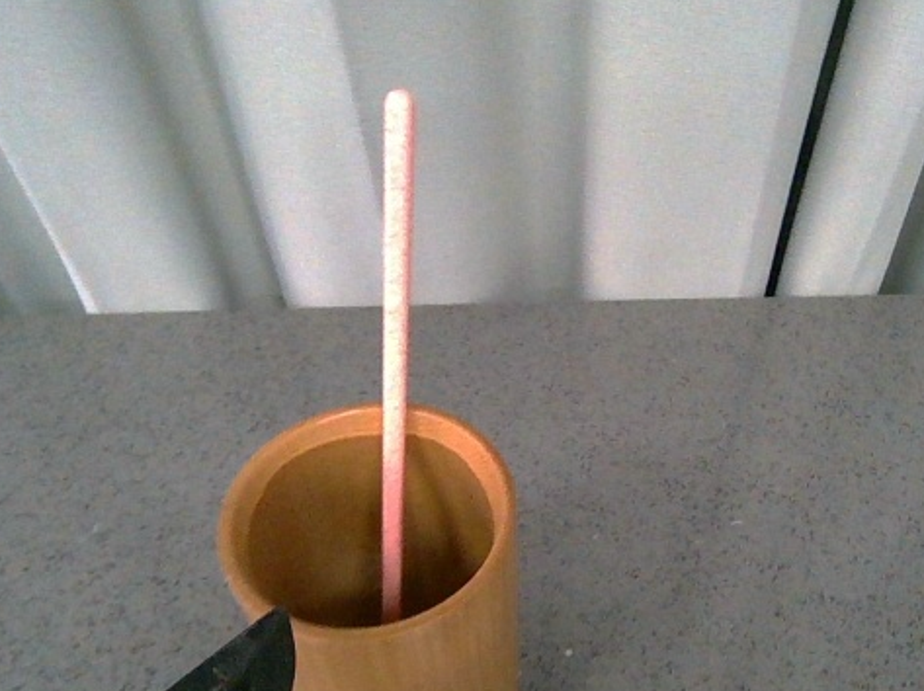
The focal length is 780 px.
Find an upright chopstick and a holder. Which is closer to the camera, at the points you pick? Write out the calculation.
Upright chopstick: pixel (395, 330), depth ≈ 22.3 cm
Holder: pixel (395, 633), depth ≈ 18.5 cm
Depths: 18.5 < 22.3
Answer: holder
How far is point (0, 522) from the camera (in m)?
0.378
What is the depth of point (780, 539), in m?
0.369
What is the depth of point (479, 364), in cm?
45.9
